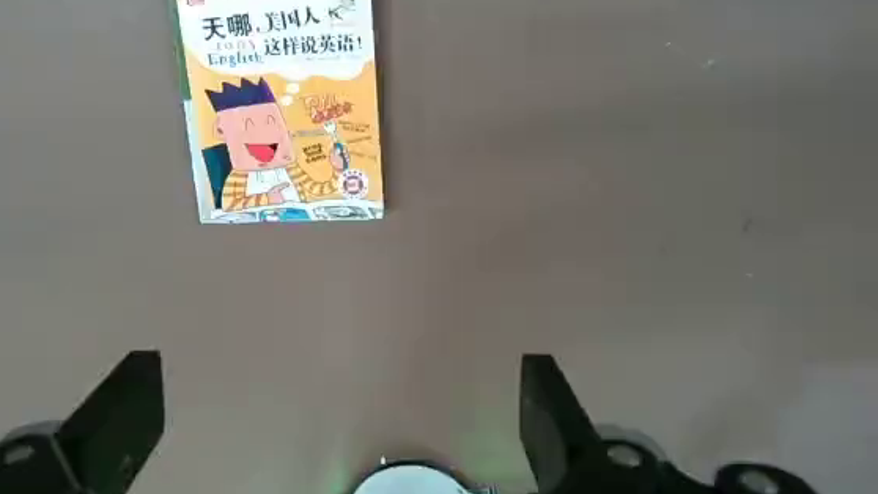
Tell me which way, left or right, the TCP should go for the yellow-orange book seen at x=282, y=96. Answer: left
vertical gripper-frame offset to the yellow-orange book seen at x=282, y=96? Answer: up by 2.4 inches
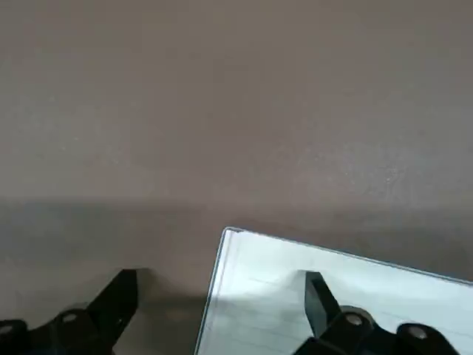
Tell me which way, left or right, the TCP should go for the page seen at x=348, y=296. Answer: right
